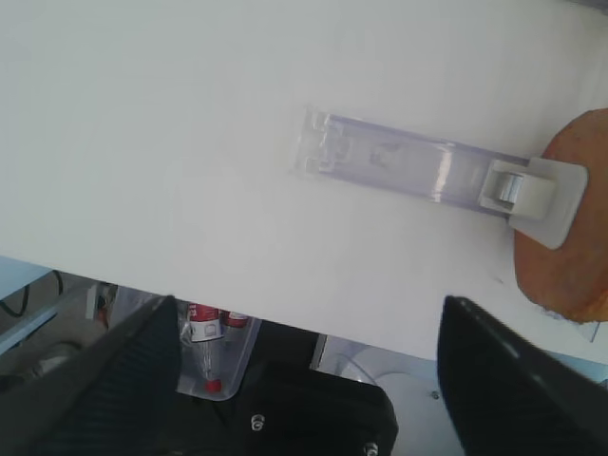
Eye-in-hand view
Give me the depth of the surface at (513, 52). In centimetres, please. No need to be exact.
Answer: 25 cm
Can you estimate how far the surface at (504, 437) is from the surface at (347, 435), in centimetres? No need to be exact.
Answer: 22 cm
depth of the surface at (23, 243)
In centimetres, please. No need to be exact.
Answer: 28 cm
